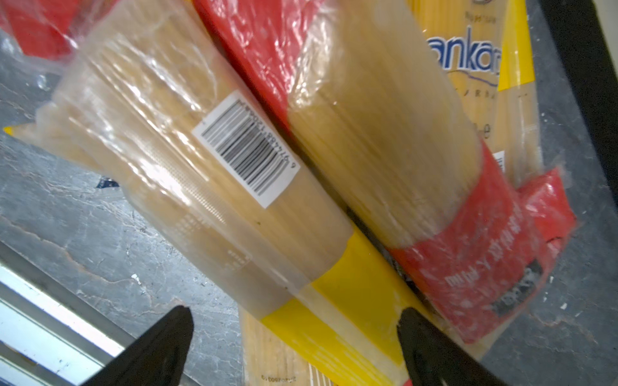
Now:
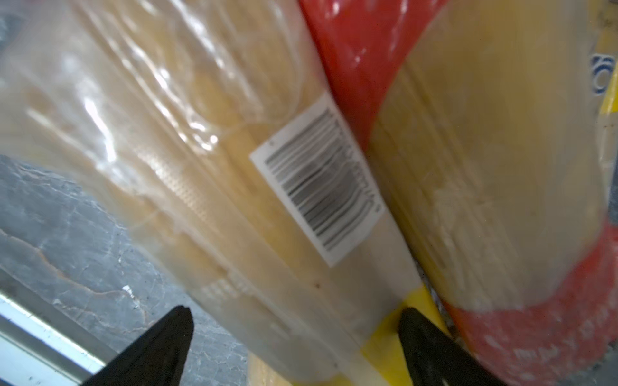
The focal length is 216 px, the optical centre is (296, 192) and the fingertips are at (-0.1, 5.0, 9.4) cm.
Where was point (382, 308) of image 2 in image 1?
[326, 251]
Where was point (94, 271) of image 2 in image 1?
[108, 263]
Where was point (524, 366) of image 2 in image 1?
[459, 293]
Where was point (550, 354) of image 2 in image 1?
[473, 277]
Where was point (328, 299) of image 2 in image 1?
[271, 235]
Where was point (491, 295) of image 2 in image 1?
[408, 229]
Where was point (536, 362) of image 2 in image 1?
[466, 287]
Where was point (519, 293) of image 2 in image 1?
[428, 224]
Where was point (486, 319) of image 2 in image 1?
[413, 253]
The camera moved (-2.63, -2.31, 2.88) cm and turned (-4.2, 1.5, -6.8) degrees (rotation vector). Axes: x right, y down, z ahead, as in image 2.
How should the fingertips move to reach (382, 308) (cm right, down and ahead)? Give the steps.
In image 1: (326, 251)
Lens distortion: small
With the camera's turn undone = (326, 251) rotated by (4.2, -1.5, 6.8) degrees = (314, 237)
Parallax in y = 237 − 308 = -71 px
Pixels from centre = 237 − 192 = 45 px
Depth = (focal length × move down − pixels from centre × move ahead) / parallax = (216 × (-2.31) − 45 × 2.88) / (-71) = (-498.96 − 129.6) / (-71) = -628.56 / (-71) = 8.9 cm
Right of the camera ≈ 3.5 cm
Down from the camera ≈ 4.4 cm
From the fingertips = (right, down, depth) − fingertips = (3.5, 4.4, 8.9) − (-0.1, 5.0, 9.4) = (3.6, -0.6, -0.5) cm
Between the fingers? maybe
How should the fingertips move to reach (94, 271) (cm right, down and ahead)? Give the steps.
In image 1: (108, 263)
Lens distortion: small
With the camera's turn undone = (108, 263) rotated by (4.2, -1.5, 6.8) degrees = (95, 224)
Parallax in y = 224 − 271 = -47 px
Pixels from centre = 224 − 192 = 32 px
Depth = (focal length × move down − pixels from centre × move ahead) / parallax = (216 × (-2.31) − 32 × 2.88) / (-47) = (-498.96 − 92.16) / (-47) = -591.12 / (-47) = 12.6 cm
Right of the camera ≈ -11.8 cm
Down from the camera ≈ 4.3 cm
From the fingertips = (right, down, depth) − fingertips = (-11.8, 4.3, 12.6) − (-0.1, 5.0, 9.4) = (-11.7, -0.7, 3.2) cm
Between the fingers? no
